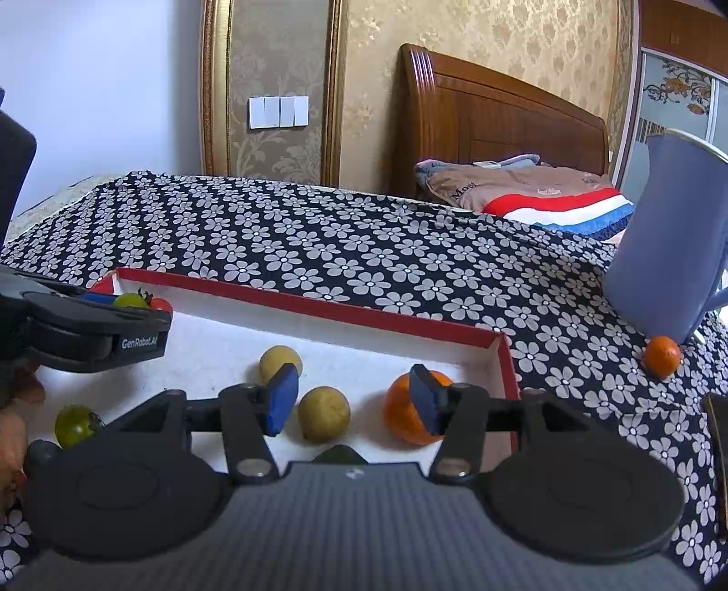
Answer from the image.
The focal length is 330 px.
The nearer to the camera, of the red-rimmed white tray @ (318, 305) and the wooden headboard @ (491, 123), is the red-rimmed white tray.
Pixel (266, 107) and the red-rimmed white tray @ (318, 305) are 0.81 m apart.
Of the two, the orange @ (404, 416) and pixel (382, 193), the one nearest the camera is the orange @ (404, 416).
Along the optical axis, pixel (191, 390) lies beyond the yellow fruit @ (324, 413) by 0.03 m.
